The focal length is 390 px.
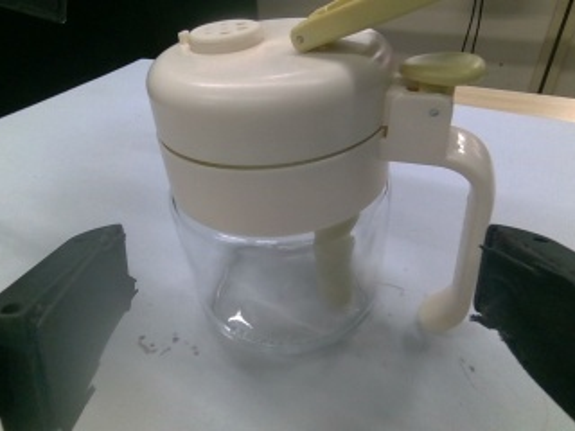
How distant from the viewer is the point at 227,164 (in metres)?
0.104

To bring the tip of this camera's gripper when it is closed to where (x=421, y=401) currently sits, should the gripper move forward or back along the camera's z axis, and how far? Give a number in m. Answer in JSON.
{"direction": "forward", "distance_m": 0.032}

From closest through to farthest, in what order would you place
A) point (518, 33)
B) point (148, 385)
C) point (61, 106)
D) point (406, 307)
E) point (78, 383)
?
point (78, 383), point (148, 385), point (406, 307), point (61, 106), point (518, 33)

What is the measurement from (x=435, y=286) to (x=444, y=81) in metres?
0.111

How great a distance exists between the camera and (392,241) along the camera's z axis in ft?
0.695

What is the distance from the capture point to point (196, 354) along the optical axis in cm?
16.5

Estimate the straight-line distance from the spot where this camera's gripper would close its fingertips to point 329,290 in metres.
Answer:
0.038

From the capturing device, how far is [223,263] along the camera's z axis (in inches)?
5.32

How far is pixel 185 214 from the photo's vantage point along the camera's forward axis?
0.131m

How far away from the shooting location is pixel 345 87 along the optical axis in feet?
0.326

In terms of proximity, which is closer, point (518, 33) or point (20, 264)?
point (20, 264)

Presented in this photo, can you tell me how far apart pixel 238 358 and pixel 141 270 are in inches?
3.11

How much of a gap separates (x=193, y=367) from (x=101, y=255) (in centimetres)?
11.0

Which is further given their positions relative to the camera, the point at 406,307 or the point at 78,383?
the point at 406,307

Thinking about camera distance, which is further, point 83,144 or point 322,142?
point 83,144

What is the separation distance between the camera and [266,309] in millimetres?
146

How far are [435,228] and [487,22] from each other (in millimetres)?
1263

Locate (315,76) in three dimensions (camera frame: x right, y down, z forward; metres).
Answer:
(0.007, -0.035, 0.097)

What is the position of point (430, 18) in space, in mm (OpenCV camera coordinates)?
(452, -625, 1261)

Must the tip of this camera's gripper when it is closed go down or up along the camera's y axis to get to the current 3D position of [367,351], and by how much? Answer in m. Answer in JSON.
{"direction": "down", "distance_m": 0.047}

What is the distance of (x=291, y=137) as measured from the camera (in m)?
0.100

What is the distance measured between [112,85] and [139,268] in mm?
328

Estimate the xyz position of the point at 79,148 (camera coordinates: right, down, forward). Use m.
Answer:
(-0.180, -0.058, 0.326)

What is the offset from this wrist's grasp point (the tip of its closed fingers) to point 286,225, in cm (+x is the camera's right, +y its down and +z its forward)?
(-0.3, -0.6, 0.2)

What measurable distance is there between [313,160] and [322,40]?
33mm

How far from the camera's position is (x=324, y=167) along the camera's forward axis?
107mm

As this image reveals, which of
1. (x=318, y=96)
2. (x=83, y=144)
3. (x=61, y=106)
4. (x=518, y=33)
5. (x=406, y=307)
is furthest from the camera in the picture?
(x=518, y=33)
